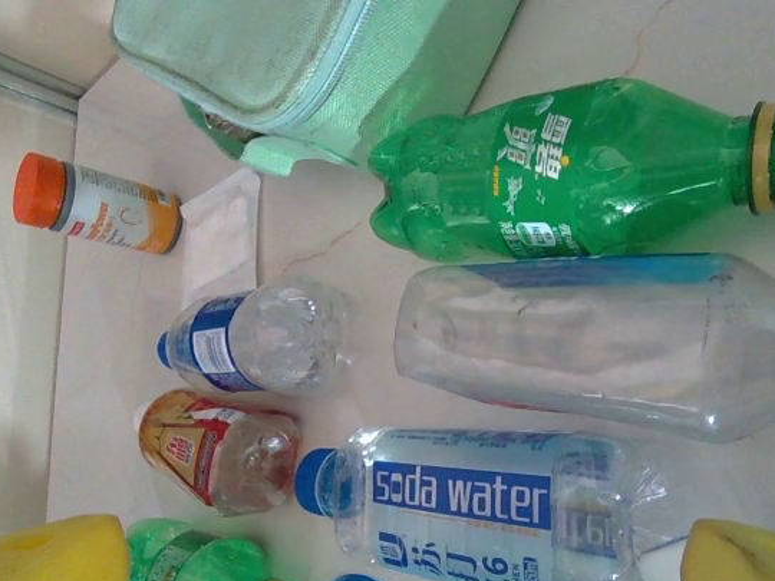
(1) If the lens is focused on the green bottle at (574, 165), should I tell the photographer to turn the focus nearer or farther to sharpen the red-and-gold labelled bottle at (213, 452)? Format: JSON
Solution: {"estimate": "farther"}
(2) Which direction, right or left, would the red-and-gold labelled bottle at (213, 452) need to go to end up on the other side of the green bottle at (574, 165) as seen by the camera? Format: JSON
Solution: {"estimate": "right"}
(3) Suppose something hits the red-and-gold labelled bottle at (213, 452) on the side next to the green bottle at (574, 165). Does the red-and-gold labelled bottle at (213, 452) move right or left in the image? Format: JSON
Solution: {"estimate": "left"}
(4) If the image is read out row by row starting from the top, is the green bottle at (574, 165) reached before the red-and-gold labelled bottle at (213, 452)? Format: JSON
Solution: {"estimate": "yes"}
